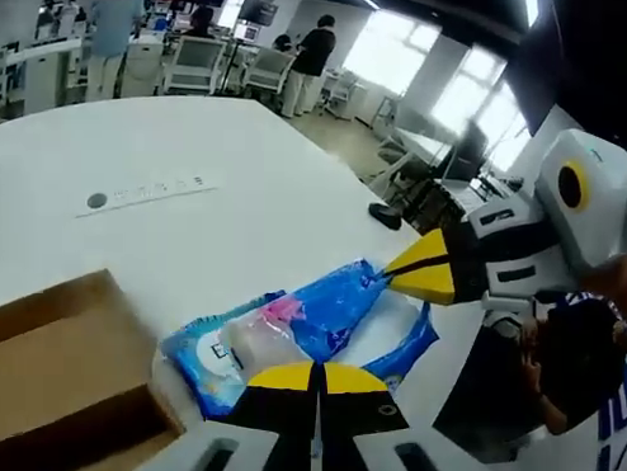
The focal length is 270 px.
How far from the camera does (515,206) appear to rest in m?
0.144

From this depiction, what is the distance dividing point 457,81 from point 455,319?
4.285 meters

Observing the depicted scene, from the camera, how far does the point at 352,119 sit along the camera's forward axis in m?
4.529

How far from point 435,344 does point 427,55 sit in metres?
4.697

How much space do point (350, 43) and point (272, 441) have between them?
18.065ft

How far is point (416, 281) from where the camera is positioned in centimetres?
15.7

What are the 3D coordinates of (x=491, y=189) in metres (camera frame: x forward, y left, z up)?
(1.359, -1.088, 0.284)

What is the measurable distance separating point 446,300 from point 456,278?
0.049 ft

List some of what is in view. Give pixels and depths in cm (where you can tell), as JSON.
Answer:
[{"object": "white table", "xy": [155, 225], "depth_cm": 37.8}, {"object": "open box", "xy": [28, 371]}, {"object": "blue pack", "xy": [307, 320], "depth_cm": 13.7}]

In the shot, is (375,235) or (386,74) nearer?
(375,235)

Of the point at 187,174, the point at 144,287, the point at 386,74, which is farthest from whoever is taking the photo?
the point at 386,74

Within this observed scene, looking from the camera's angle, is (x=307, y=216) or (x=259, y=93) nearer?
(x=307, y=216)

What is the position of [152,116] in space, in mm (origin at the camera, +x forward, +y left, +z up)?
(634, 479, 355)

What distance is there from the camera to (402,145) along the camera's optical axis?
2.079 m

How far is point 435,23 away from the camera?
3092 millimetres

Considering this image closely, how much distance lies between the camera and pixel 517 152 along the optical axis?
2.780 m

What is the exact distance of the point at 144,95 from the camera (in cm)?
208.3

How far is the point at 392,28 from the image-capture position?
359.1 cm
